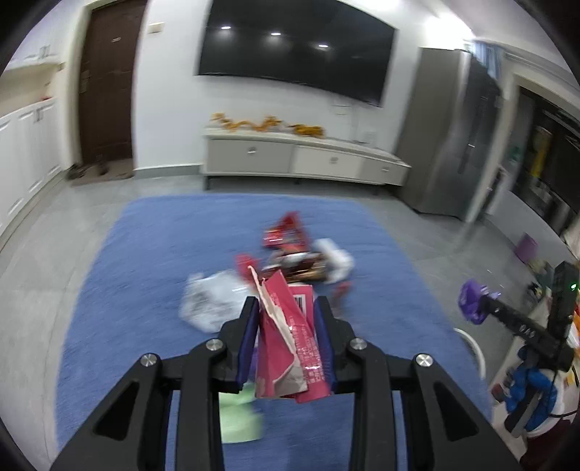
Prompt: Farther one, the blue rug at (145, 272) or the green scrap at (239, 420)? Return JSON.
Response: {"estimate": "blue rug"}

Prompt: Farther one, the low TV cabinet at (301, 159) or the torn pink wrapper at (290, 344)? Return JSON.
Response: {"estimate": "low TV cabinet"}

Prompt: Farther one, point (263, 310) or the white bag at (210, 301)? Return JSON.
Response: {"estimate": "white bag at (210, 301)"}

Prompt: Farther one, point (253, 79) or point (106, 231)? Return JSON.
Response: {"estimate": "point (253, 79)"}

